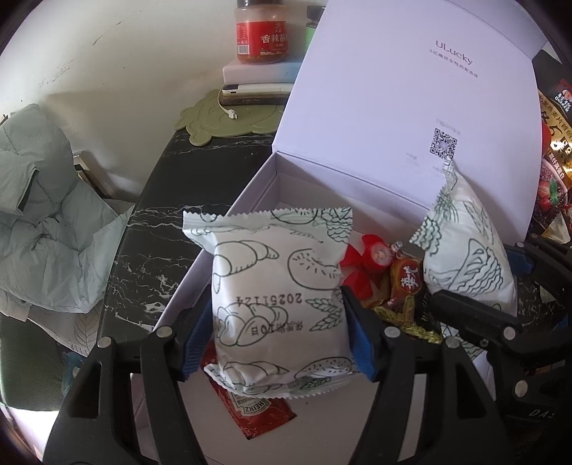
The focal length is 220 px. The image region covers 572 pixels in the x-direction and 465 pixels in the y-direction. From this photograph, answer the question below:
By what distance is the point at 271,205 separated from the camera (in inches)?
6.90

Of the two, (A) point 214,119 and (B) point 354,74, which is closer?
(B) point 354,74

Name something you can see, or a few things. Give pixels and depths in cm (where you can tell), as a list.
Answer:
- red-labelled jar (260, 32)
- black marble table (150, 243): 17.6 cm
- grey-green jacket (43, 214)
- green mat (228, 121): 26.2 cm
- snack bag (553, 161)
- ketchup sachet (254, 411): 10.4 cm

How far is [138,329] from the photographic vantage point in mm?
137

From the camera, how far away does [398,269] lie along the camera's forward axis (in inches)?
4.92

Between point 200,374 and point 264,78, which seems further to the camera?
point 264,78

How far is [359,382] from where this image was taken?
117 mm

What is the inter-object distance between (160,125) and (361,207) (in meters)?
0.442

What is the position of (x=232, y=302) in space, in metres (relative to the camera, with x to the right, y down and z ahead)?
(-0.018, 0.028, 0.078)

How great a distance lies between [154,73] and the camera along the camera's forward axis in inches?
10.92

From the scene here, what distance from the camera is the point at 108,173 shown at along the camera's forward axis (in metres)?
0.513

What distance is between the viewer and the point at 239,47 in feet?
0.701

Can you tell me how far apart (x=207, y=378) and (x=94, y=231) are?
559 millimetres

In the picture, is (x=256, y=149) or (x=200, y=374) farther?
(x=256, y=149)

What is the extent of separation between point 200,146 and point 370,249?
219mm

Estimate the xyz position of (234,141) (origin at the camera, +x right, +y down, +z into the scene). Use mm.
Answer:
(-54, -105, 243)

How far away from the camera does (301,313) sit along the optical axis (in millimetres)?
79

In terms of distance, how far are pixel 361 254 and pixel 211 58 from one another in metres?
0.362
